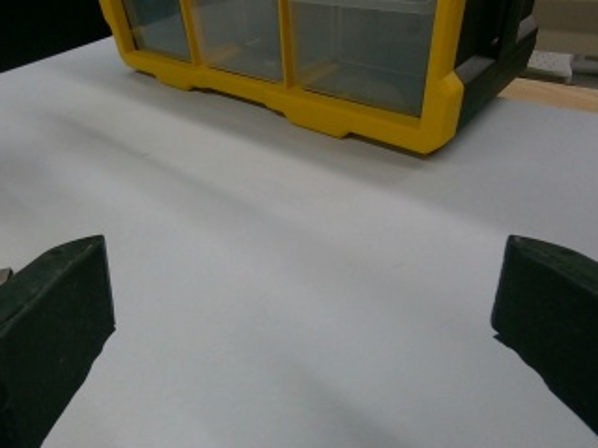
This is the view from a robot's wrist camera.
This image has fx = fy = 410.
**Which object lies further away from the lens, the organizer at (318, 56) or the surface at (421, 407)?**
The organizer at (318, 56)

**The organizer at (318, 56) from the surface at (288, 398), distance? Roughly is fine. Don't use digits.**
Twenty-four centimetres

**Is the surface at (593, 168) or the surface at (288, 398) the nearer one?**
The surface at (288, 398)

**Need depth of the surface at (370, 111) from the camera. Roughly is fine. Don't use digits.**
Twenty-eight centimetres

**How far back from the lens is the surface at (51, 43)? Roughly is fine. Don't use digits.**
Eighty-four centimetres

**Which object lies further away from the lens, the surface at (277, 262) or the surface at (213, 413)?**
The surface at (277, 262)

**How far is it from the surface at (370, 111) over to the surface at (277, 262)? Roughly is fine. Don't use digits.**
Thirteen centimetres

